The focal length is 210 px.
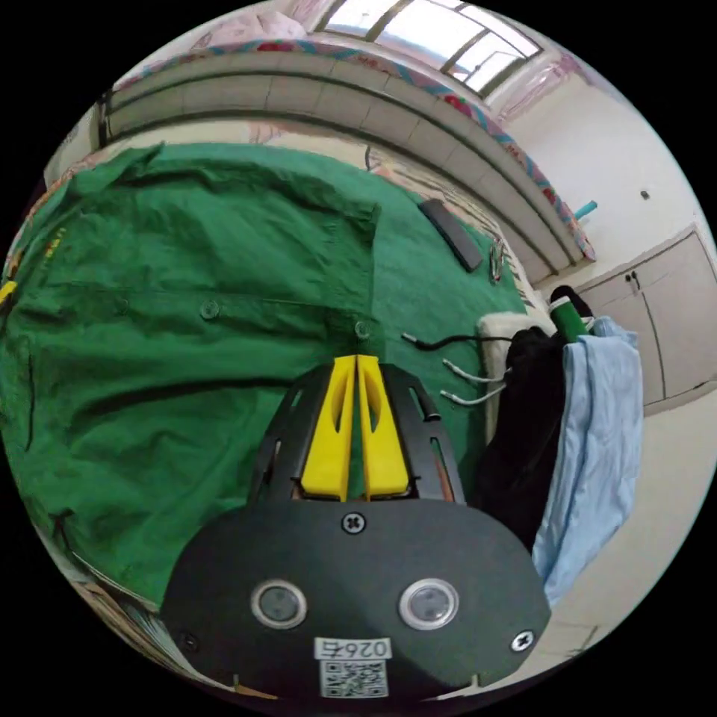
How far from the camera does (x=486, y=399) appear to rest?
0.294 metres

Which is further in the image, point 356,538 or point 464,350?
point 464,350

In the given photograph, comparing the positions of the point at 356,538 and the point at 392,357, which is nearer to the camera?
the point at 356,538

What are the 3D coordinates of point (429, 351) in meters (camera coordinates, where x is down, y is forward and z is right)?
(-0.018, 0.298, 0.105)

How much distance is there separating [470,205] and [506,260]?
272 mm

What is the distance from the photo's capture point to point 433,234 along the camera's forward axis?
1.243 ft

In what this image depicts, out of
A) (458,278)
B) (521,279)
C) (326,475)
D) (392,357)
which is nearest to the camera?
(326,475)

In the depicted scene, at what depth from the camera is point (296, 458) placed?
0.218 ft

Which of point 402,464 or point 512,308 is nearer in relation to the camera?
point 402,464

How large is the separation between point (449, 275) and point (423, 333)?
0.547 feet

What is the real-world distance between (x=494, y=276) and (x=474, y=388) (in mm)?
311

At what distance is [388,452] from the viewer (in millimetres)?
70

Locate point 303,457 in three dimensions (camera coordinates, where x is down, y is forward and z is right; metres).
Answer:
(0.033, 0.067, -0.019)

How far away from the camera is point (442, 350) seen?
309 millimetres

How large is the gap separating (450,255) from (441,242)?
1.40 inches

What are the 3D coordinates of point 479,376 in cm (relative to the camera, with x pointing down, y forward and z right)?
(2.2, 32.4, 20.6)

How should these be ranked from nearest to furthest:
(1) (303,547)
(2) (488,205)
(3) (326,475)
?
(1) (303,547) < (3) (326,475) < (2) (488,205)

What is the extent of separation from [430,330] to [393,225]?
0.704 feet

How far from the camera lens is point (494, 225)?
0.626 metres

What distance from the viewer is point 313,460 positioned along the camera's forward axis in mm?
67

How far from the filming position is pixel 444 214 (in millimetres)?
404

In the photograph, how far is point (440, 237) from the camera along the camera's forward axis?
384 mm

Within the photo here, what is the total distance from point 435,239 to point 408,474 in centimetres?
45.7
